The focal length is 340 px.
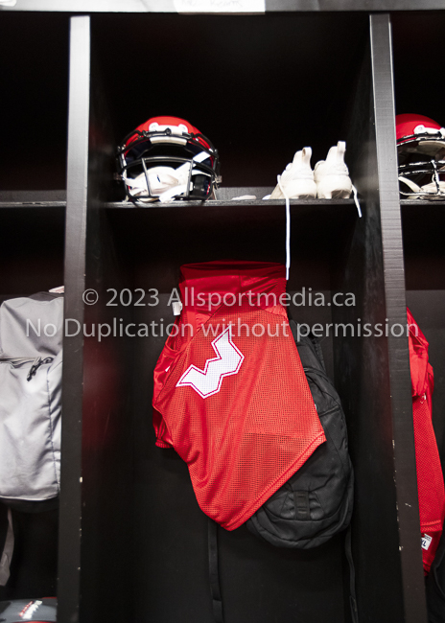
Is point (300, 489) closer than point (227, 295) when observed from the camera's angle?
Yes

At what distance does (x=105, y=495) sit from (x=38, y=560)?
0.46 metres

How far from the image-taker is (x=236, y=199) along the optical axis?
84 centimetres

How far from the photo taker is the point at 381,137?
0.76 m

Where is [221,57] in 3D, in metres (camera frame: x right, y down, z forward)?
(0.00, -0.67, 0.89)

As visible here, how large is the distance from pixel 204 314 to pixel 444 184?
73cm

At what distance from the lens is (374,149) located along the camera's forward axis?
769 mm

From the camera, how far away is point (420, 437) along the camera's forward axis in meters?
0.89

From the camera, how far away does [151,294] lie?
113cm

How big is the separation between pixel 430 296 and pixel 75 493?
115 cm

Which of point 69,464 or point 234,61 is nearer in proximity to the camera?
point 69,464

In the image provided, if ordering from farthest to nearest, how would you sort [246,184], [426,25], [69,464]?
[246,184] > [426,25] > [69,464]

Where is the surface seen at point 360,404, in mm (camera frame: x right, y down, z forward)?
(361, 245, 882)

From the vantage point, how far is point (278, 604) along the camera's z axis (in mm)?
1021

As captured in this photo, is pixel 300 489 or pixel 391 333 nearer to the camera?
pixel 391 333

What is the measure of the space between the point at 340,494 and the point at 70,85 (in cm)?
118

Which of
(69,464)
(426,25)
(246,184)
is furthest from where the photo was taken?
(246,184)

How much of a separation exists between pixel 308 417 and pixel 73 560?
0.61 m

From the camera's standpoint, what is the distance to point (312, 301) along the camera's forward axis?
1.12 meters

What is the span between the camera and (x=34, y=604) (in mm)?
840

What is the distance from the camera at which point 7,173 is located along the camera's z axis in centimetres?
114

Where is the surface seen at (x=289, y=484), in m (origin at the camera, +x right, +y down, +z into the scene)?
(0.18, 0.46, 0.89)

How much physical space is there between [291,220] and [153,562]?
1101 millimetres
